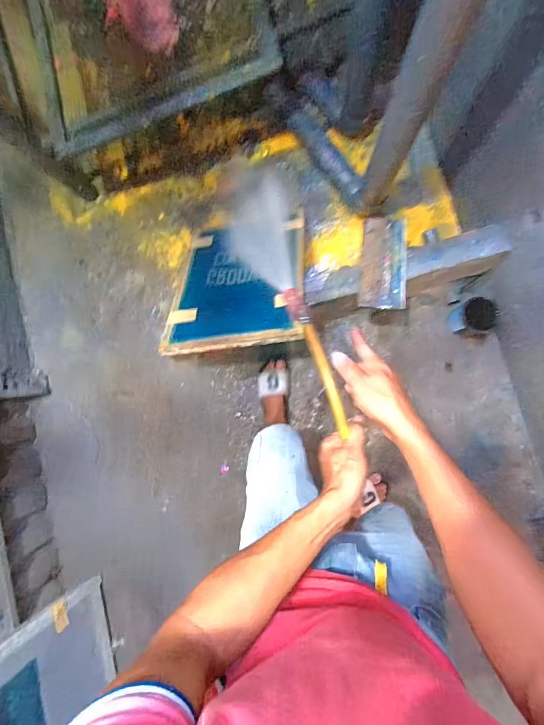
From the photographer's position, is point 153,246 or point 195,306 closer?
point 195,306

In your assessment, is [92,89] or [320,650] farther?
[92,89]

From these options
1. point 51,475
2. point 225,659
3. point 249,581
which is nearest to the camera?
point 225,659

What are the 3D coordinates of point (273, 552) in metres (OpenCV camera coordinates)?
(0.002, 0.217, 0.445)

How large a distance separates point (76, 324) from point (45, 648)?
1018mm

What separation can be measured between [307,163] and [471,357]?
0.879m

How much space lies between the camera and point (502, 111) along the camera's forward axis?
0.911m

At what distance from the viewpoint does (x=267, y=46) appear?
1038 millimetres

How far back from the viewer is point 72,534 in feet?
4.630

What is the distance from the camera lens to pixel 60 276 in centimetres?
142.2

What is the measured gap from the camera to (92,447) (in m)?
1.388

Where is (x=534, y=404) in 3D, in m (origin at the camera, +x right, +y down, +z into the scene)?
(0.753, 0.121, 1.117)

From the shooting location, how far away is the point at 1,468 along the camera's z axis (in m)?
1.250

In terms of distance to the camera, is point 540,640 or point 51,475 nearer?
point 540,640

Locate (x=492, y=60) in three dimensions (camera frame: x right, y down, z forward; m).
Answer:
(0.501, -0.687, 0.884)

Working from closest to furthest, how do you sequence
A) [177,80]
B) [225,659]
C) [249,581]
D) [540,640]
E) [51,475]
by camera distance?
[540,640]
[225,659]
[249,581]
[177,80]
[51,475]

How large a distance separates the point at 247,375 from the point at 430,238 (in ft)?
2.475

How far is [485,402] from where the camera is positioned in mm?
1251

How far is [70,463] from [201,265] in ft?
2.810

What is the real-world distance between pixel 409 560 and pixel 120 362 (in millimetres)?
1126

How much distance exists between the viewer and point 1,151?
137.4cm

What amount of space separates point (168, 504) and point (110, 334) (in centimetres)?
64.3

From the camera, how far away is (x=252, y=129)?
1.372m
